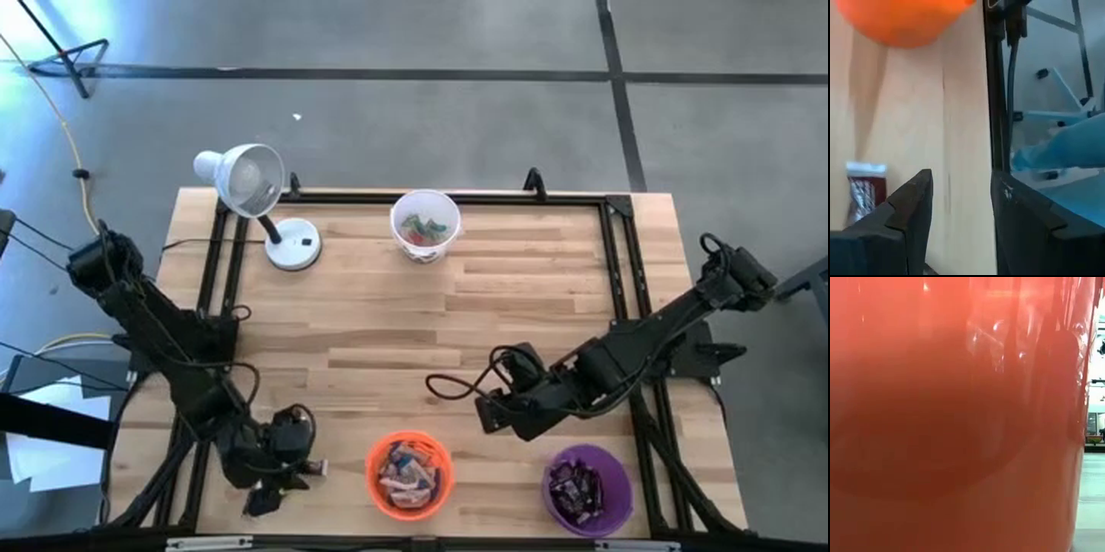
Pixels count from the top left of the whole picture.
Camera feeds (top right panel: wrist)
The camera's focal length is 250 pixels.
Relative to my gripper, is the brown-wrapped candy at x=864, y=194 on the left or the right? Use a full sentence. In this image, the brown-wrapped candy at x=864, y=194 sits on the gripper's left.
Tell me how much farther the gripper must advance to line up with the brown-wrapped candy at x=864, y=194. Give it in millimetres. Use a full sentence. The fingertips would draw even with the brown-wrapped candy at x=864, y=194 after a forward move of 53 mm.
